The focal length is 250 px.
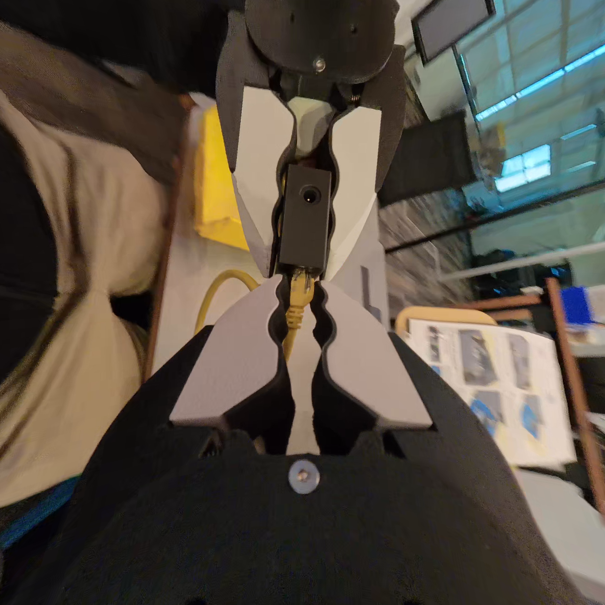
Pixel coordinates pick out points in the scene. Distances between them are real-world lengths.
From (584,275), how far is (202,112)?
6.228 metres

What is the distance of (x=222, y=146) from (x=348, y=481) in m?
0.574

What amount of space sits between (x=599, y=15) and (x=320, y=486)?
7155mm

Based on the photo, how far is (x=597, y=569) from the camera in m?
2.946

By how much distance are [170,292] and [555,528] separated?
17.137 feet

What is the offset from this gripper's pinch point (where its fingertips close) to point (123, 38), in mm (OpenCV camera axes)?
(-144, -202, 61)

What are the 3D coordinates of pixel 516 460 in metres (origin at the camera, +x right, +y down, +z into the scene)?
(0.430, 0.317, 0.510)

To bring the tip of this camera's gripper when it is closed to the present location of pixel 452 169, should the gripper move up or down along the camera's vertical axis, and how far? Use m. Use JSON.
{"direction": "up", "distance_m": 0.617}

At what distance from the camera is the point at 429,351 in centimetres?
56.8

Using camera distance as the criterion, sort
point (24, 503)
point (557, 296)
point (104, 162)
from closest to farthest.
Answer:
point (104, 162) < point (24, 503) < point (557, 296)

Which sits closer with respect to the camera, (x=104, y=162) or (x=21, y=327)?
(x=21, y=327)

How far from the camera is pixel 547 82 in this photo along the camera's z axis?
4628mm

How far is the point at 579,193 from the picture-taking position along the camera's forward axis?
1.409 meters

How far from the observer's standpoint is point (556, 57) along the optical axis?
426.9 centimetres

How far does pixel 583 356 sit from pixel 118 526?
7.136 ft

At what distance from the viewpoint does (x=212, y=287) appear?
0.405 meters

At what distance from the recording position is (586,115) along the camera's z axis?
440.7cm

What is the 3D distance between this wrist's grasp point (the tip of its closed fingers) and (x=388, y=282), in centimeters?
272.3

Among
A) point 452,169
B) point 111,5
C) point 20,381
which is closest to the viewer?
point 111,5

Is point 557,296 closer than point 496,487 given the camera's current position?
No

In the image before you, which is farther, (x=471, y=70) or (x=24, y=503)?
(x=471, y=70)

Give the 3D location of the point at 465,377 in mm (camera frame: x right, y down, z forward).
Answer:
(355, 165, 554)

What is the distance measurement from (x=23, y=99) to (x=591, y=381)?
9.150ft

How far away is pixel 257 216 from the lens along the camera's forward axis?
132 mm

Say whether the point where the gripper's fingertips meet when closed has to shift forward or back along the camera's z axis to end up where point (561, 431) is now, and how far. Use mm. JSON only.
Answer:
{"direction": "forward", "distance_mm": 443}

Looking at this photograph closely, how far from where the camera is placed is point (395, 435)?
0.199 ft

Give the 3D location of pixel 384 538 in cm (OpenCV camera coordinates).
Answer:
(1.4, 3.9, 4.2)
